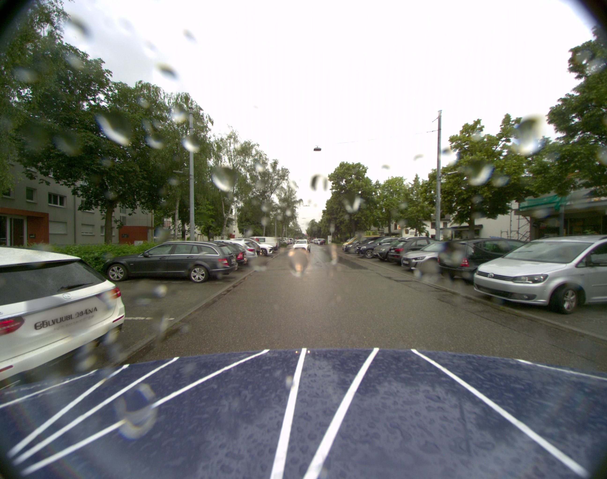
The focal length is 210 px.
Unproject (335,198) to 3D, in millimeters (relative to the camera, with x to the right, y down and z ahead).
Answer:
(4717, -6587, 32234)

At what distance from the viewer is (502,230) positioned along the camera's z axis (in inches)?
1010

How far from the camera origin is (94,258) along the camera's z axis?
748cm

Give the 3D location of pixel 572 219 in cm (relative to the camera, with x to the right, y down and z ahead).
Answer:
(2097, -174, 1668)

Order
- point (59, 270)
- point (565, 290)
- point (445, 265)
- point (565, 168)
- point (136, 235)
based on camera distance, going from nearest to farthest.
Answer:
1. point (59, 270)
2. point (565, 290)
3. point (445, 265)
4. point (565, 168)
5. point (136, 235)

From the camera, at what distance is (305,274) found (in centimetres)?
993

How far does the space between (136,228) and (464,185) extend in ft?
129

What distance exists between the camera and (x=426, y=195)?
19520 mm

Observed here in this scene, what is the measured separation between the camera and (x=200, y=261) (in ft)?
24.3

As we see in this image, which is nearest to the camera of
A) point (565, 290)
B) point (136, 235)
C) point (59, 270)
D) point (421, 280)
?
point (59, 270)

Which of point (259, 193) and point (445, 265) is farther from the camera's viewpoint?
point (259, 193)

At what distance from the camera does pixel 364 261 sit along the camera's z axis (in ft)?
51.6

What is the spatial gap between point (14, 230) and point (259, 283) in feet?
61.9

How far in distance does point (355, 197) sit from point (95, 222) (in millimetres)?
32513

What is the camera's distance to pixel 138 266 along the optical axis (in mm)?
7312

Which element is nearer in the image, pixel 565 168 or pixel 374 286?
pixel 374 286

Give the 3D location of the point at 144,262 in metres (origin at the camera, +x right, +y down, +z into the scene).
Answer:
(-5.51, 0.71, 7.34)

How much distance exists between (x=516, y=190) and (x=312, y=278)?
57.3ft

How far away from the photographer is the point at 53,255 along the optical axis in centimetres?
641

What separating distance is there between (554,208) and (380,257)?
1441cm

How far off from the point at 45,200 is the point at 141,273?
72.1ft

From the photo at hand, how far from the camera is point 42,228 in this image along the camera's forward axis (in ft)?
51.0

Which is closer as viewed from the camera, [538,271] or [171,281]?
[538,271]
